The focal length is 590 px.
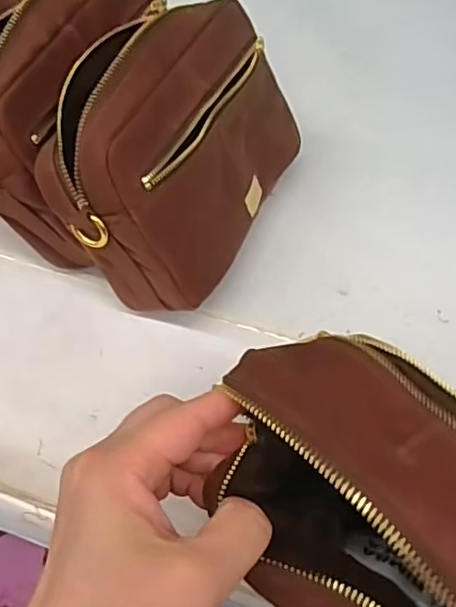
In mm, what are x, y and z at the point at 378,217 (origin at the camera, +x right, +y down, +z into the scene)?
(111, -63, 458)

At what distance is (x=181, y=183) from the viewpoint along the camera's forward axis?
343 millimetres

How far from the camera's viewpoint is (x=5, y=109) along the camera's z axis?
0.34m

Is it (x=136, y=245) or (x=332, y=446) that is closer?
(x=332, y=446)

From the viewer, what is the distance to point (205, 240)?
1.193ft

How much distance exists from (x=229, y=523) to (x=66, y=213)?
0.21m

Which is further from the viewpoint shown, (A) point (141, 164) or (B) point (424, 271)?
(B) point (424, 271)

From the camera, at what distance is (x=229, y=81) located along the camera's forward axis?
0.37m

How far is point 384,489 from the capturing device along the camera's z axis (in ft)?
0.63

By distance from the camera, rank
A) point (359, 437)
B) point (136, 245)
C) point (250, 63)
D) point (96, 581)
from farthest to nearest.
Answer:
1. point (250, 63)
2. point (136, 245)
3. point (359, 437)
4. point (96, 581)

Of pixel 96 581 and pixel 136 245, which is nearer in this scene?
pixel 96 581

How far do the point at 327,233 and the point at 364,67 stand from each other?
7.32 inches

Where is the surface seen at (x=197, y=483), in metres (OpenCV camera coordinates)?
(-0.014, 0.082, 0.260)

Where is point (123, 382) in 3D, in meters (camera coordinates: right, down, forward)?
(-0.066, 0.050, 0.363)

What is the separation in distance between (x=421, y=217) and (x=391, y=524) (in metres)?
0.32

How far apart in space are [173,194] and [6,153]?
0.323 ft

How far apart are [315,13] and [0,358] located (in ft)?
1.47

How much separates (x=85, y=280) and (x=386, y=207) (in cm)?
23.1

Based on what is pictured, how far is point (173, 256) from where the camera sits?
347mm

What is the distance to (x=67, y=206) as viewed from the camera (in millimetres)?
339

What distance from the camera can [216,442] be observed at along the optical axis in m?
0.26

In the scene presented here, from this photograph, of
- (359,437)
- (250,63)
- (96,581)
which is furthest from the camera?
(250,63)

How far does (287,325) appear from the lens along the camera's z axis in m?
0.40
